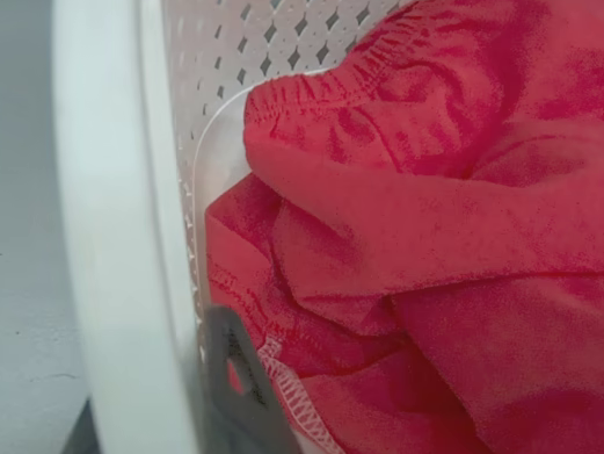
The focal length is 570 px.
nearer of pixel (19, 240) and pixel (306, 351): pixel (306, 351)
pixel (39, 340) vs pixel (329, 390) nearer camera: pixel (329, 390)
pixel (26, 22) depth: 0.248 m
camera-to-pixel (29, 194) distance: 0.232 m
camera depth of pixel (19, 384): 0.205 m
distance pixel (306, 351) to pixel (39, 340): 0.115 m
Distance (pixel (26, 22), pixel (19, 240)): 0.100 m
